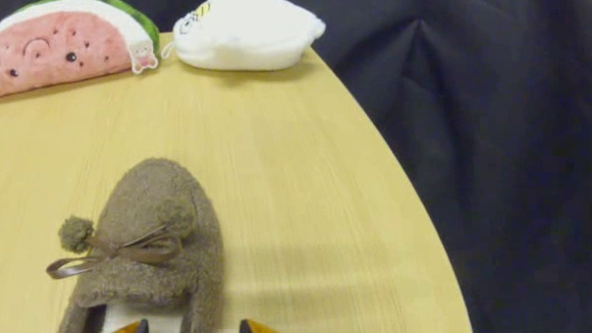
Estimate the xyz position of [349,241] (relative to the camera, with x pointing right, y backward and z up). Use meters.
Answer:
(0.049, -0.261, -0.071)

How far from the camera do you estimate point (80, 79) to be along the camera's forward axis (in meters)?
0.36

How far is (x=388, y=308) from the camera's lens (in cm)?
21.6

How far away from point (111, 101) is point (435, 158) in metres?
0.71

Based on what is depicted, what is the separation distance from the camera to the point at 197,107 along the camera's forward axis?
37.5 cm

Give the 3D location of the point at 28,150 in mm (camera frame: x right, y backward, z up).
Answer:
(-291, -259, 26)

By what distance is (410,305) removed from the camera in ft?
0.73

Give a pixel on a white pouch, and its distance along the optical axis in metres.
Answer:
(246, 29), 0.365 metres

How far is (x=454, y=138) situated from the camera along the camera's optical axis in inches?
27.07

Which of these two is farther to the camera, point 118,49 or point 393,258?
point 118,49

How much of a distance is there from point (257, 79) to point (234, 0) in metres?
0.14

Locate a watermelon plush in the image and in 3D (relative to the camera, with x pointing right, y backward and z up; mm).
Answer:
(60, 44), at (-294, -303, 198)

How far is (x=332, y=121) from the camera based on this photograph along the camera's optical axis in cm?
40.6

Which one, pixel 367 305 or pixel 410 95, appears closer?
pixel 367 305

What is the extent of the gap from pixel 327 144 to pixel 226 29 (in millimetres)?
206

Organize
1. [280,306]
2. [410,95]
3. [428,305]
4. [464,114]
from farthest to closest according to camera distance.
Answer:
1. [410,95]
2. [464,114]
3. [428,305]
4. [280,306]

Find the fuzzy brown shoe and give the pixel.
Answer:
(158,239)

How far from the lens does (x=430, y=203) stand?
0.75m

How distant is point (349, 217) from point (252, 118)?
182 mm

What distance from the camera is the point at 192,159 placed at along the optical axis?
0.982ft

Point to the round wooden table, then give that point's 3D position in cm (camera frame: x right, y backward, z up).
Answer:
(335, 219), at (3.6, -27.7, -5.2)
